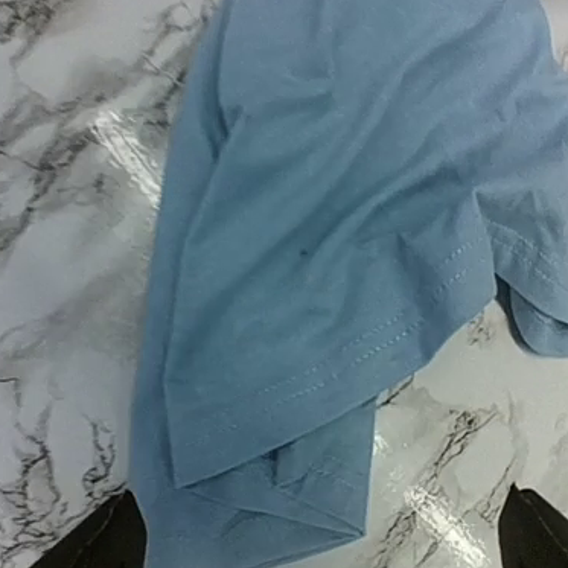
### am I lined up on the blue cloth at column 387, row 148 to within 0.03 metres
No.

### tcp to the blue cloth at column 387, row 148 along the approach axis, how far
Approximately 0.121 metres.

